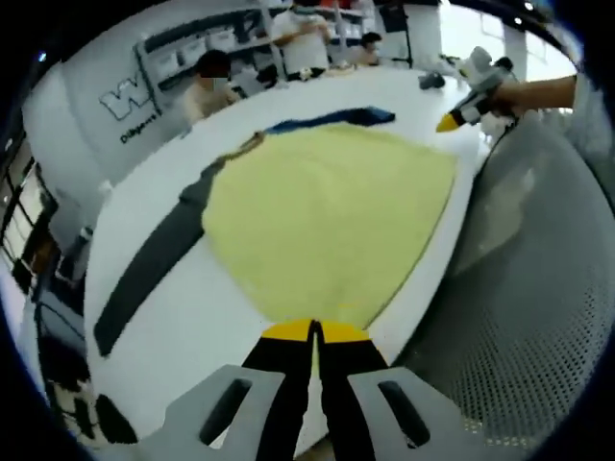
the spot at pixel (453, 334) distance from the spot at pixel (413, 335) (cm) = 4
camera depth of the spot at pixel (413, 335) (cm) = 14
the spot at pixel (289, 277) range from camera (cm) = 20
farther from lens, the spot at pixel (381, 318) or the spot at pixel (283, 224) = spot at pixel (283, 224)
farther from camera (the spot at pixel (475, 171) vs the spot at pixel (453, 334)) = spot at pixel (475, 171)
line length the spot at pixel (475, 171) to the spot at pixel (283, 224) (cm) = 33
distance from camera to the spot at pixel (220, 187) (cm) = 33
